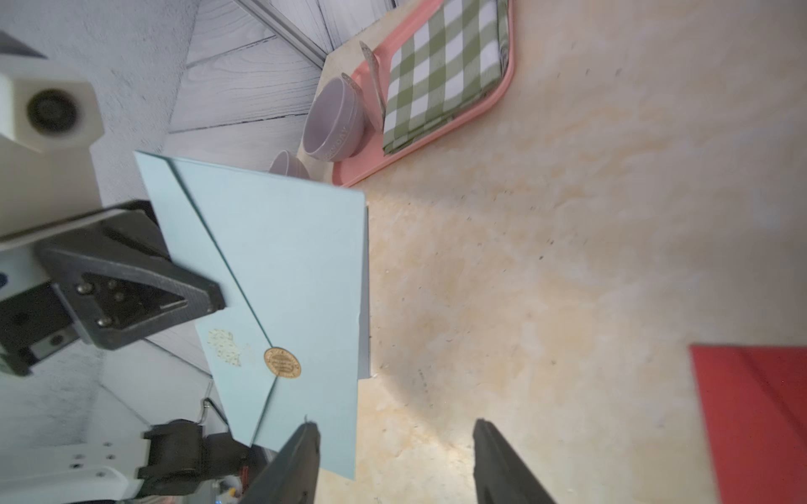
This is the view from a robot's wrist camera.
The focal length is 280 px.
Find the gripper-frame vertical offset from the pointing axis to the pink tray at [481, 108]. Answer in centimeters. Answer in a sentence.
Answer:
The up/down offset of the pink tray at [481, 108] from the tool axis, in the tool frame, is 9.4 centimeters up.
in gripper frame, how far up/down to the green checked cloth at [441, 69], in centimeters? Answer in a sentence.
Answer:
The gripper's vertical error to the green checked cloth at [441, 69], expressed in its own frame, is 13.3 centimeters up.
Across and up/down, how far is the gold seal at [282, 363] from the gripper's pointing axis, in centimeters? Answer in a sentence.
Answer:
The in-plane displacement from the gripper axis to the gold seal at [282, 363] amounts to 6.8 centimeters to the left and 3.3 centimeters down.
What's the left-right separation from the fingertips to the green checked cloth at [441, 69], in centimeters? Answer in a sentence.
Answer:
With respect to the gripper tips, the lateral displacement of the green checked cloth at [441, 69] is 4.7 centimeters to the right.
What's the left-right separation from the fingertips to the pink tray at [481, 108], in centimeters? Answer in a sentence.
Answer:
With respect to the gripper tips, the lateral displacement of the pink tray at [481, 108] is 8.0 centimeters to the right.
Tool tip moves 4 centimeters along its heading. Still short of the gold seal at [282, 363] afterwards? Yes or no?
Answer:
yes
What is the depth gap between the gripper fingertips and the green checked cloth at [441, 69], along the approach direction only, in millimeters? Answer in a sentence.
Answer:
Along the tool axis, the green checked cloth at [441, 69] sits beyond the tool tip by 330 millimeters.
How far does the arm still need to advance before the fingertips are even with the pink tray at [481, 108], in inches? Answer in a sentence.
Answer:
Along the gripper's pointing direction, the pink tray at [481, 108] lies ahead of the fingertips by 10.0 inches.
